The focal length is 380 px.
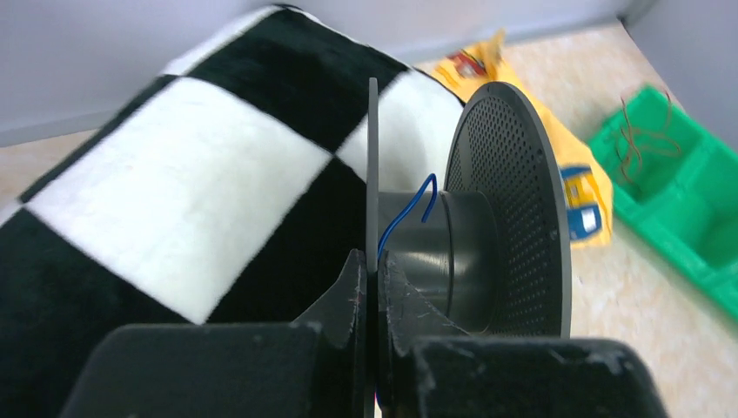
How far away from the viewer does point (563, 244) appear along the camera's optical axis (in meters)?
0.127

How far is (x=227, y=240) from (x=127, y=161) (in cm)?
9.5

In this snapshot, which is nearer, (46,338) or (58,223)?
(46,338)

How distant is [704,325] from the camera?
1.688 ft

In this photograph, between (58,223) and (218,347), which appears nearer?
(218,347)

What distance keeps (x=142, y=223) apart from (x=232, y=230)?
0.057 metres

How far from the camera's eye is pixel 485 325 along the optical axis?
17.7 centimetres

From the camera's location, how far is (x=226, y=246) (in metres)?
0.254

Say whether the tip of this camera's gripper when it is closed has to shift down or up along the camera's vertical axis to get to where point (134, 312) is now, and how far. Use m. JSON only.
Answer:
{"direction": "down", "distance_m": 0.044}

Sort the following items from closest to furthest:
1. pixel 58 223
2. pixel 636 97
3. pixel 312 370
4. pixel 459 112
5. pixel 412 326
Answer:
1. pixel 312 370
2. pixel 412 326
3. pixel 58 223
4. pixel 459 112
5. pixel 636 97

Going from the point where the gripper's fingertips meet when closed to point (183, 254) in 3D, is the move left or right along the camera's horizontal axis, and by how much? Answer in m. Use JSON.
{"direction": "left", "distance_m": 0.125}

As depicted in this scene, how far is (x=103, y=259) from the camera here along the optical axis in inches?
9.16

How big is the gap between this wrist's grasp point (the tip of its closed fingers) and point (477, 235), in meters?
0.059

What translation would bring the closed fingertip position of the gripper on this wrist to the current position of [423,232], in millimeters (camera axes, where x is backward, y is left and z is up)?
(-34, -24, 8)

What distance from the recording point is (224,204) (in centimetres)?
26.3

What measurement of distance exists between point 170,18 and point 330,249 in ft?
1.129

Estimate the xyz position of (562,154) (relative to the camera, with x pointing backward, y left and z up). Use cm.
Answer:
(-52.7, -26.4, 7.7)

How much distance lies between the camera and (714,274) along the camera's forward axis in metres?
0.490

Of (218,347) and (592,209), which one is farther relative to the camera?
(592,209)

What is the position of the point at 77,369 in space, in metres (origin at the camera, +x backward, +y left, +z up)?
(-0.214, 0.171, -0.092)

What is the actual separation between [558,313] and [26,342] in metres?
0.279

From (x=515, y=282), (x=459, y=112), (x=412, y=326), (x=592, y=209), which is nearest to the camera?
(x=412, y=326)

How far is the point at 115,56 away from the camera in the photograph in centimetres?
43.7

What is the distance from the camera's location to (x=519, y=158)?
0.160 meters

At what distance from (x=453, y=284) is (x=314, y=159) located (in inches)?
6.40

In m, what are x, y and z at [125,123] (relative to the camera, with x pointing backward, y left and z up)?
(-0.294, 0.197, 0.068)

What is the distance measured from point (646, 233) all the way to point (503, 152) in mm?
470
